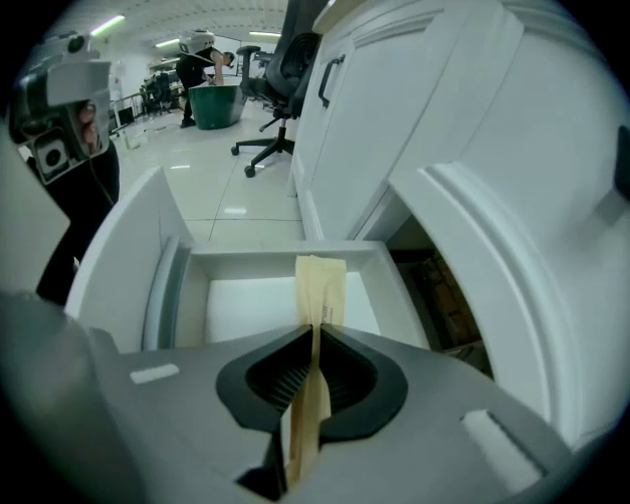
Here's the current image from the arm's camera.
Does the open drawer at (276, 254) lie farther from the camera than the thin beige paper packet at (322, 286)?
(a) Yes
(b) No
(a) Yes

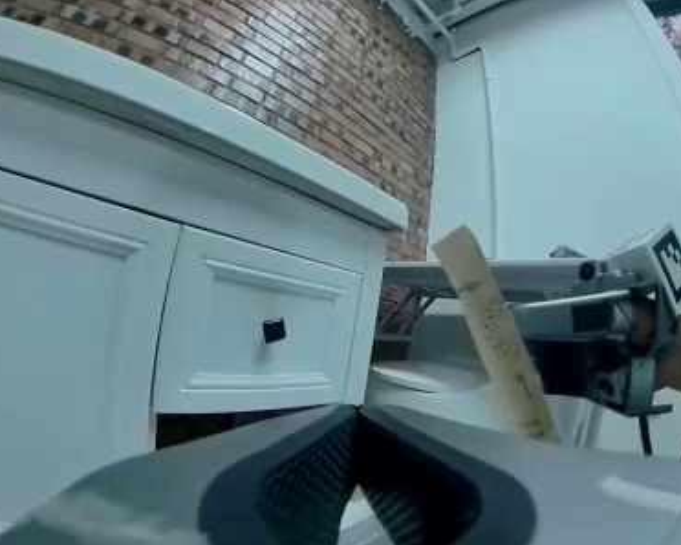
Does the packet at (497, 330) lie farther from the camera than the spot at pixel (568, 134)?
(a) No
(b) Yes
(a) No

